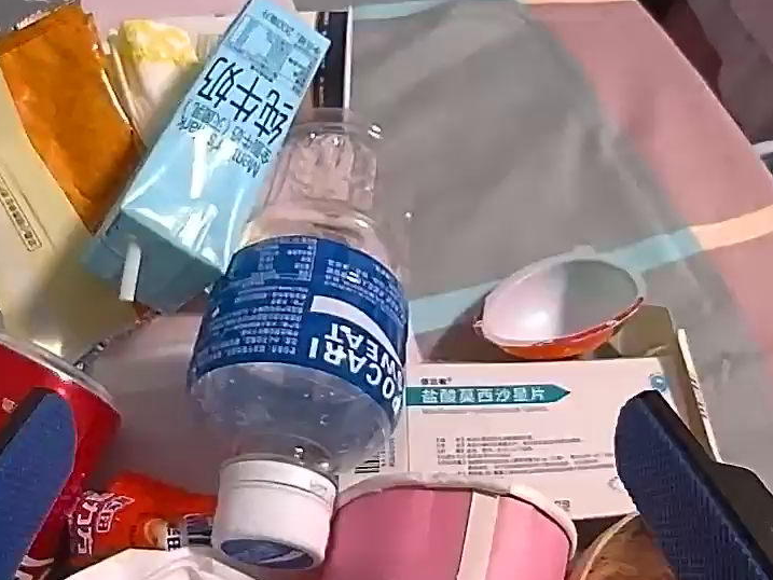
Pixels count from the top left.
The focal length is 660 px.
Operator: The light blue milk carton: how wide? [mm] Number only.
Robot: 37
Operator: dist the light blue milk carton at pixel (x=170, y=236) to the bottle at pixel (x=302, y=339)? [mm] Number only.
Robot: 52
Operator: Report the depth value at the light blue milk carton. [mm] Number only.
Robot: 192
